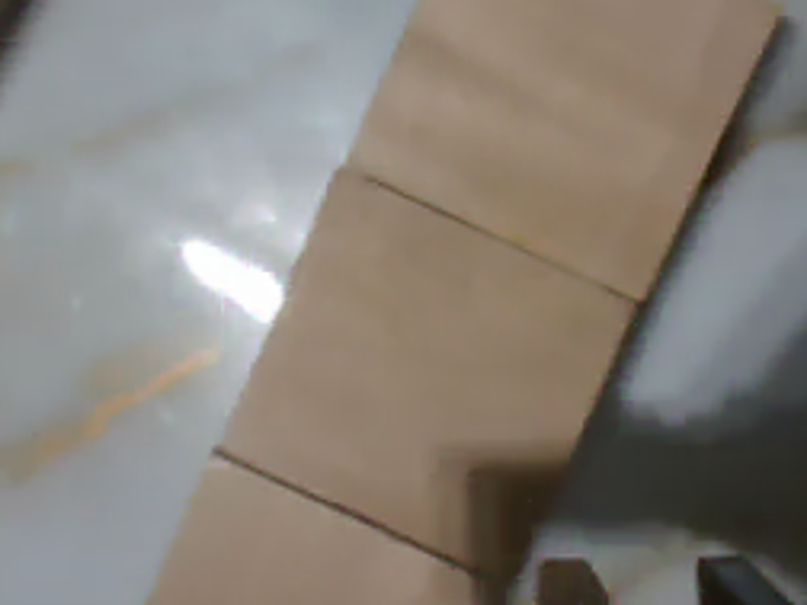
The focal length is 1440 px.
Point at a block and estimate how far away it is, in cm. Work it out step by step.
Pixel: (581, 46)
Endpoints: (414, 16), (713, 154)
Apparent size = √((713 − 414)² + (154 − 16)²) = 329 px
Physical size ≈ 5.9 cm
Depth = focal length × physical size ÷ apparent size = 1440 × 5.9 ÷ 329 = 25.8 cm
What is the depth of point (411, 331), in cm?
26.5
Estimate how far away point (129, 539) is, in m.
0.33
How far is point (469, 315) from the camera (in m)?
0.26
